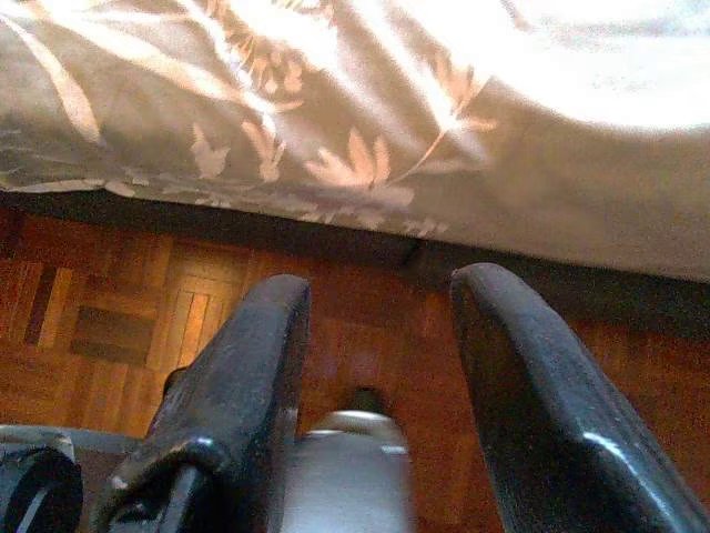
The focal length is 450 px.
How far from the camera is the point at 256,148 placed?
31.2cm

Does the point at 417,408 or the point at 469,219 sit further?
the point at 417,408

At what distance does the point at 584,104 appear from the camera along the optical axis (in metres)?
0.263

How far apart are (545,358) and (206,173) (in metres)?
0.334

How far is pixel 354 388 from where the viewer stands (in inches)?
28.45

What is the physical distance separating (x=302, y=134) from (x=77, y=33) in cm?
15.3

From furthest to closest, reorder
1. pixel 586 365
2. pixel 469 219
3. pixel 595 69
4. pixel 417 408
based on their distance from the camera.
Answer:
1. pixel 417 408
2. pixel 469 219
3. pixel 595 69
4. pixel 586 365

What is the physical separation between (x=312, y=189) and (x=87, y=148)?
182 mm

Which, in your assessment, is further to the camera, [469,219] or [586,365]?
[469,219]

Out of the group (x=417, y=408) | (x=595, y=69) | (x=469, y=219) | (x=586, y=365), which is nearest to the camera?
(x=586, y=365)

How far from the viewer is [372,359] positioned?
725 mm

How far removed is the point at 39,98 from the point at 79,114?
0.025m

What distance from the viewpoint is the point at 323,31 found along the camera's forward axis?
0.870ft

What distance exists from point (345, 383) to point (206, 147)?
49.9cm

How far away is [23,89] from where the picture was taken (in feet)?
0.981

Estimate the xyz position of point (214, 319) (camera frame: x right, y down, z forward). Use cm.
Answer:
(-23.8, 9.4, 75.8)

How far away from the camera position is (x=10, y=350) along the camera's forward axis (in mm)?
766

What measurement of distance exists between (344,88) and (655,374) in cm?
74.5

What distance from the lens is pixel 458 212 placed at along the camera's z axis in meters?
0.358

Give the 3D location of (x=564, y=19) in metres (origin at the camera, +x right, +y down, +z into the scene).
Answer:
(0.124, -0.144, 0.259)

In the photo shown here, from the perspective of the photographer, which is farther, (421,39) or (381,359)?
(381,359)

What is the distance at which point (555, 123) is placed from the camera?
27.3cm

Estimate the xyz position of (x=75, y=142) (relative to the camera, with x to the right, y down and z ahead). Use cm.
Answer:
(-21.6, -9.4, 34.2)
